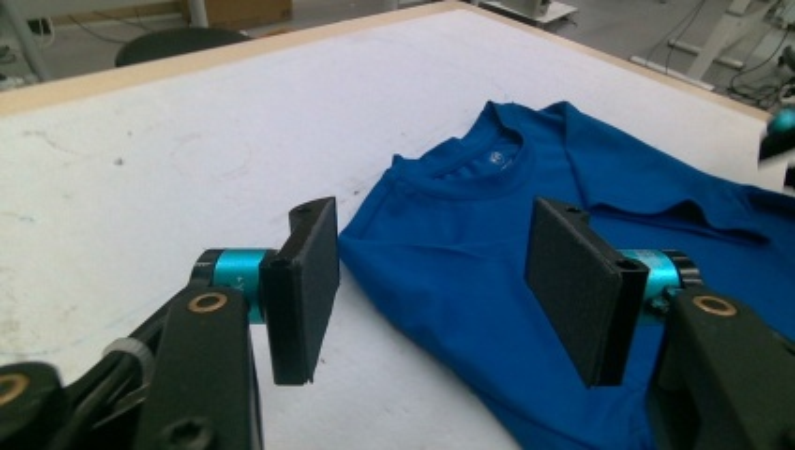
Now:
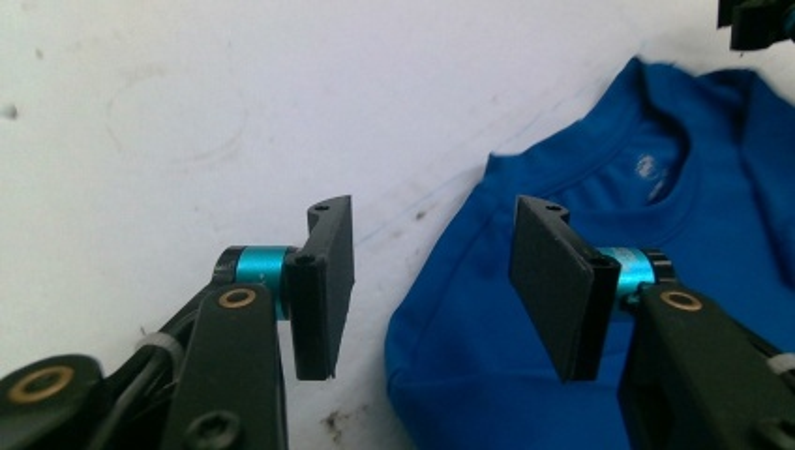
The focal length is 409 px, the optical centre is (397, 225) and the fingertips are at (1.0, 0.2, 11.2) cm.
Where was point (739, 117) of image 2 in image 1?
[563, 129]
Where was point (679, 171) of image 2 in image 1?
[515, 157]
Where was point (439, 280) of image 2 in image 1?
[366, 217]
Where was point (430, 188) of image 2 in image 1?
[362, 179]
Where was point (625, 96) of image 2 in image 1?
[487, 124]
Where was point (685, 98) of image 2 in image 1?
[525, 121]
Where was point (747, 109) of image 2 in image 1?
[565, 124]
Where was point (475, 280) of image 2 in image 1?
[388, 217]
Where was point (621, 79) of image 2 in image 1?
[483, 115]
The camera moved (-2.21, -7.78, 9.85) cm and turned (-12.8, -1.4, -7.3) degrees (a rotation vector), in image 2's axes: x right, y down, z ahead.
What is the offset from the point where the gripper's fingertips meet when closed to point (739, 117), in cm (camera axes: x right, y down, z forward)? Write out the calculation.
In image 1: (563, 129)
Lens distortion: small
With the camera's turn undone = (563, 129) rotated by (12.8, 1.4, 7.3) degrees = (606, 50)
Parallax in x = 606 - 739 = -133 px
Pixels from centre = 606 - 397 = 209 px
Depth = (focal length * move right - pixels from centre * move ahead) / parallax = (409 * (-2.21) - 209 * 9.85) / (-133) = (-903.89 - 2058.65) / (-133) = -2962.54 / (-133) = 22.3 cm
Right of the camera ≈ 18.9 cm
Down from the camera ≈ -6.0 cm
From the fingertips = (right, down, depth) - fingertips = (18.9, -6.0, 22.3) - (1.0, 0.2, 11.2) = (17.9, -6.2, 11.1) cm
Would the fingertips close on that exact spot? no
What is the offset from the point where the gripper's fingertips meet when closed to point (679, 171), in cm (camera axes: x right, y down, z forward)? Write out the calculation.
In image 1: (515, 157)
Lens distortion: small
With the camera's turn undone = (515, 157) rotated by (12.8, 1.4, 7.3) degrees = (548, 75)
Parallax in x = 548 - 679 = -131 px
Pixels from centre = 548 - 397 = 151 px
Depth = (focal length * move right - pixels from centre * move ahead) / parallax = (409 * (-2.21) - 151 * 9.85) / (-131) = (-903.89 - 1487.35) / (-131) = -2391.24 / (-131) = 18.3 cm
Right of the camera ≈ 12.8 cm
Down from the camera ≈ -2.4 cm
From the fingertips = (right, down, depth) - fingertips = (12.8, -2.4, 18.3) - (1.0, 0.2, 11.2) = (11.8, -2.6, 7.1) cm
Would the fingertips close on that exact spot? no
